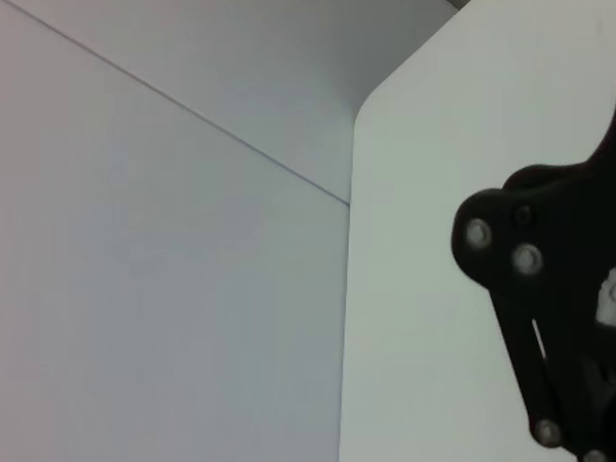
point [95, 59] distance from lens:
0.483 m
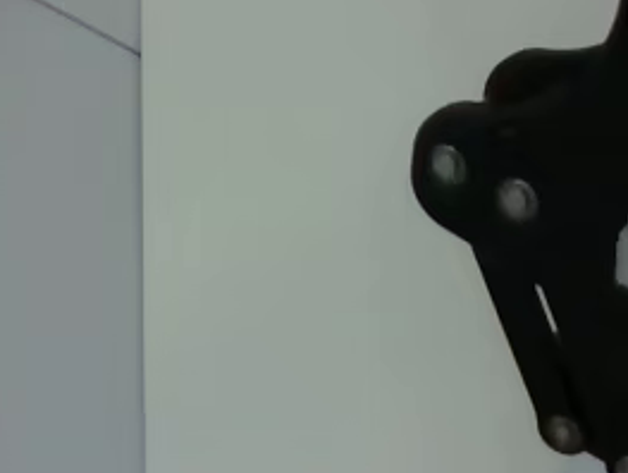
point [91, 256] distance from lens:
0.528 m
